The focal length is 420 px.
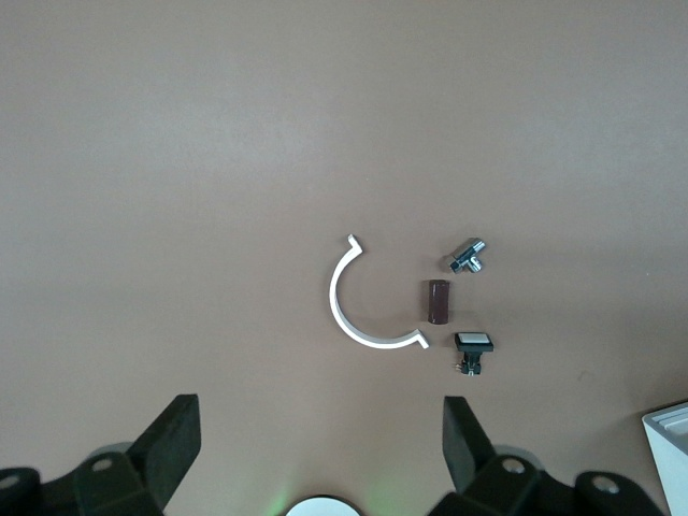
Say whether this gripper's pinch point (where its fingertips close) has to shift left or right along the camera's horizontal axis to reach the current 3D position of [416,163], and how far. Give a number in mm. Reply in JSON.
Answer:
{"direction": "right", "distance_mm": 108}

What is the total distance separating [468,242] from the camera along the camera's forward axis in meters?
0.60

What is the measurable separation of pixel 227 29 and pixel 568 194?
52.7 cm

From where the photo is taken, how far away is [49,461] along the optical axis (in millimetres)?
712

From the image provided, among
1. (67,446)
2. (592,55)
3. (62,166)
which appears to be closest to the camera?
(592,55)

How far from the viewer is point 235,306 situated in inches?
25.29

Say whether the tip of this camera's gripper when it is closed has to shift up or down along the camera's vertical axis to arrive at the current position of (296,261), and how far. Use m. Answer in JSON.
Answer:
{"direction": "up", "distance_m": 0.064}

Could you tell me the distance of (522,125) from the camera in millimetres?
571

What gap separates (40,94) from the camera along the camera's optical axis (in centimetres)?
59.7

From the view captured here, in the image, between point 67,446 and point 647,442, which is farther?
point 67,446

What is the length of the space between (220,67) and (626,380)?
0.76 meters

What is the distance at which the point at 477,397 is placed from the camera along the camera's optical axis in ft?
2.13

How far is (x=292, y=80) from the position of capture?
57.6 centimetres

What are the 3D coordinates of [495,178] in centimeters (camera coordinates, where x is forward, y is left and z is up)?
(58.6, -20.8, 11.8)

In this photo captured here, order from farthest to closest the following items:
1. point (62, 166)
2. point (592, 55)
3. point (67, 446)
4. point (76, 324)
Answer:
point (67, 446) → point (76, 324) → point (62, 166) → point (592, 55)

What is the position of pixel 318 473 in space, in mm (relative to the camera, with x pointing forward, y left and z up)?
(690, 48, -351)

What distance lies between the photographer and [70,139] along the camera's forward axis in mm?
607

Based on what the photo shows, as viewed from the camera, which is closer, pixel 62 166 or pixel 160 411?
pixel 62 166

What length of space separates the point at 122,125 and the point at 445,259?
51.0 centimetres

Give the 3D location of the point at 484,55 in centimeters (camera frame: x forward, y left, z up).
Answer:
(55.7, -18.4, 27.9)

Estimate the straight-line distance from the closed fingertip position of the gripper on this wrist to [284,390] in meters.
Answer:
0.53

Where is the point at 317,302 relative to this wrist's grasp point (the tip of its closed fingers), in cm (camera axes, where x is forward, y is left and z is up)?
(47.0, 3.5, 0.2)

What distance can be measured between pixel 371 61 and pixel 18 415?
0.80m

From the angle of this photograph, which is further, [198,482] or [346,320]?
[198,482]

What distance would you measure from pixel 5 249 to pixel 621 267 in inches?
36.74

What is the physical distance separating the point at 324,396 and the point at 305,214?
0.29 meters

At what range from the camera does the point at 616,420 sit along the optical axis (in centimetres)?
64.5
